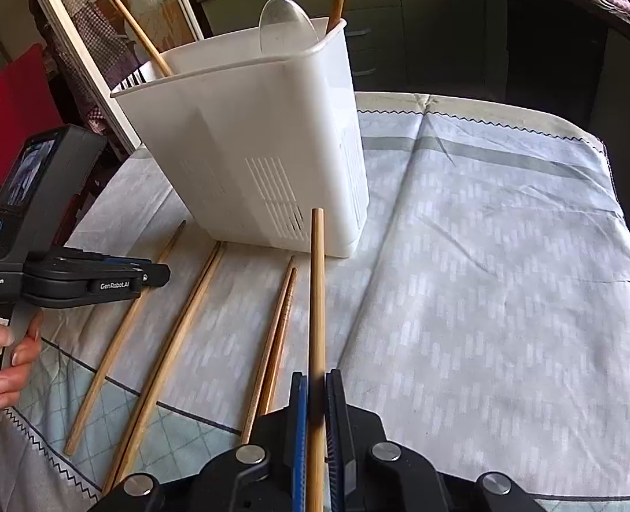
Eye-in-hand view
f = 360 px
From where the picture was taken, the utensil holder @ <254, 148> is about 19.2 cm away.
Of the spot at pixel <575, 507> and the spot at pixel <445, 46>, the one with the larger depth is the spot at pixel <445, 46>.
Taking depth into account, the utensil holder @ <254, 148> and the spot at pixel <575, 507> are 27.9 cm apart.
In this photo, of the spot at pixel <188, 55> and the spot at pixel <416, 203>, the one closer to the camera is the spot at pixel <188, 55>.
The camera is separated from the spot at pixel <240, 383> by 21.9 cm.
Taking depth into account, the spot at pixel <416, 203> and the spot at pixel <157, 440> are 26.5 cm apart.
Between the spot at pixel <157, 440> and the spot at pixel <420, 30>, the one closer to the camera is the spot at pixel <157, 440>.
